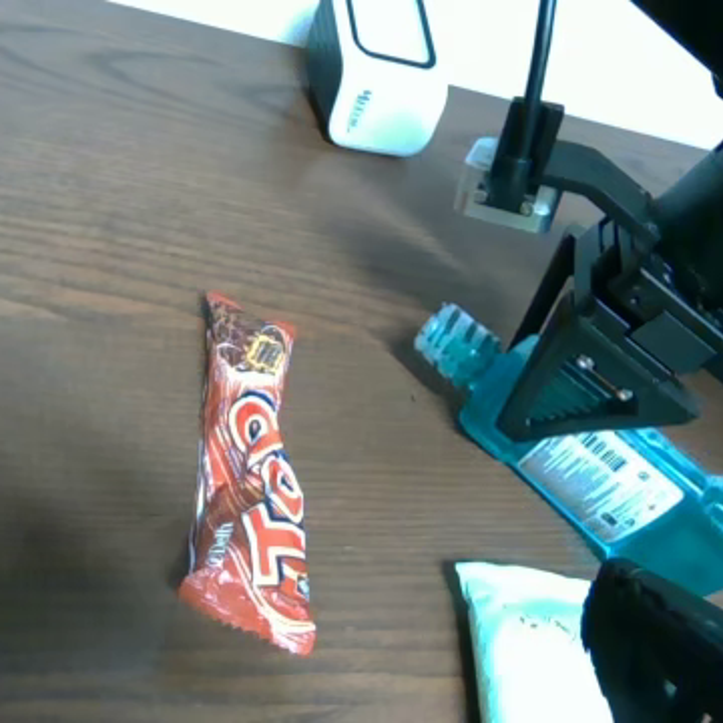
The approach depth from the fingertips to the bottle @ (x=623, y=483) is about 17.9 cm.
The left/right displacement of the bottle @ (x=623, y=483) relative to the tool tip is 16.8 cm right.
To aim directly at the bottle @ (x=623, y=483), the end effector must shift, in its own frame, down.
